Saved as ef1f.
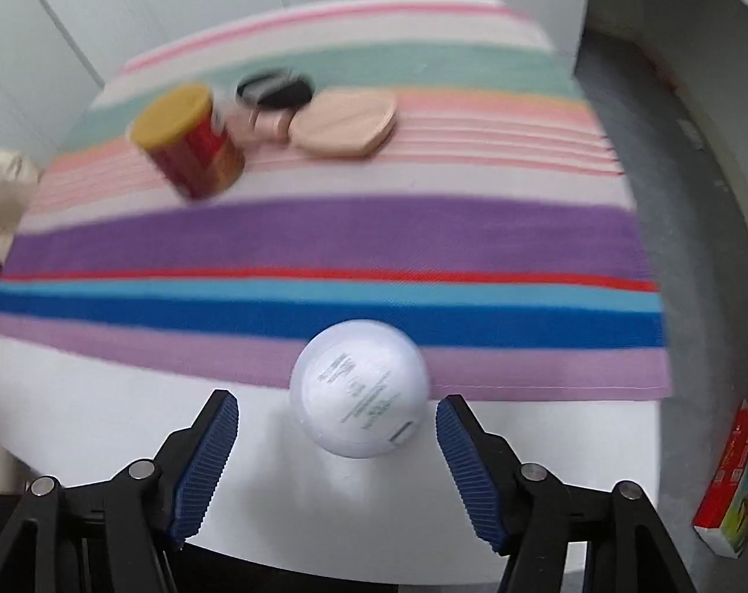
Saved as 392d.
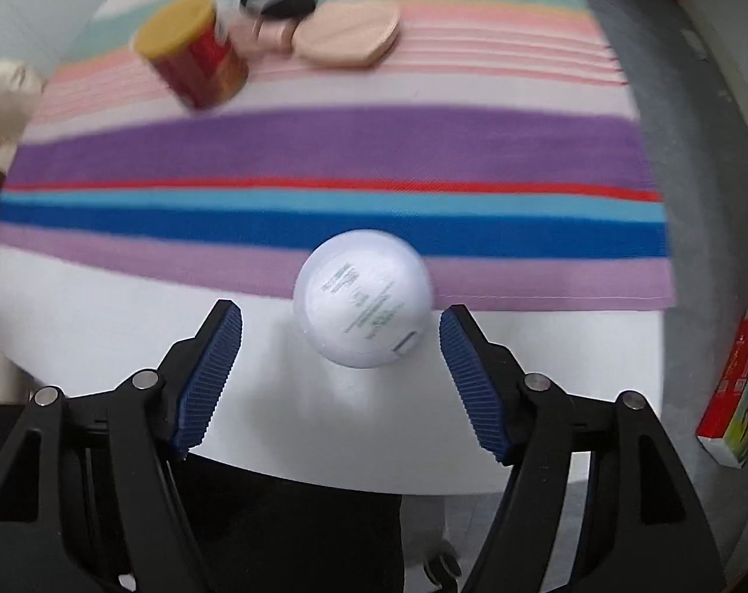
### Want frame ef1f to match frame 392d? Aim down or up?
Down.

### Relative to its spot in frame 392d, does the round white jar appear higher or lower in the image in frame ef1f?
Lower.

